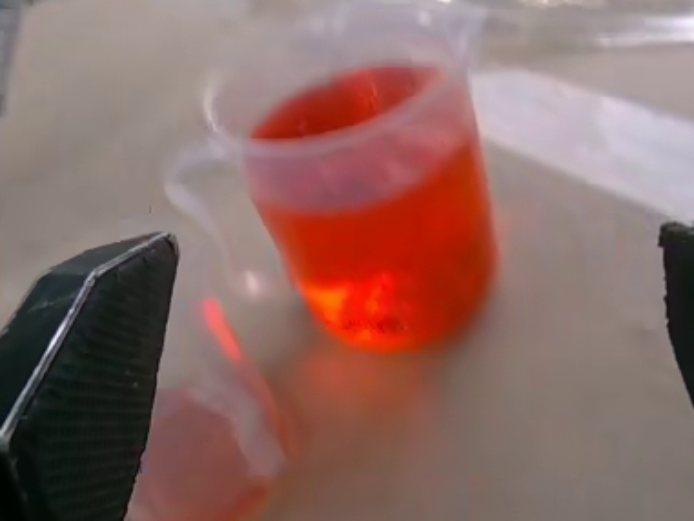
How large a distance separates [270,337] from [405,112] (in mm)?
109

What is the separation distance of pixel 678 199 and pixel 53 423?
25.2cm

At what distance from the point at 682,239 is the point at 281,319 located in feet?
0.659

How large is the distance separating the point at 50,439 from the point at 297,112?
0.668 ft

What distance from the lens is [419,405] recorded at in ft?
0.786

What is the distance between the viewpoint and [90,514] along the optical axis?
73 mm

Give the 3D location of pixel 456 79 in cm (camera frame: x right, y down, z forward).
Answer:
(3.4, -5.7, 22.4)

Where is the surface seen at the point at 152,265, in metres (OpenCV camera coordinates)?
(-0.025, 0.001, 0.094)

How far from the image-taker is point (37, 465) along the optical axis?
6.4cm

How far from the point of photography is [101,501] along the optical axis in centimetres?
7.6

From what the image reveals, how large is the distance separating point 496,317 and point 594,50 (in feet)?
0.564

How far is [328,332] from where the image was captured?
273 millimetres

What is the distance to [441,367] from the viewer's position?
0.247 m

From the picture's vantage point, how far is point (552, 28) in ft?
1.208

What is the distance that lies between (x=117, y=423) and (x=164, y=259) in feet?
0.086

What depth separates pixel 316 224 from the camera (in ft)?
0.765

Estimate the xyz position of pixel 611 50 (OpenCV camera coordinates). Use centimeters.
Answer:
(12.9, -10.3, 34.6)

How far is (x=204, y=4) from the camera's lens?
1.701 ft
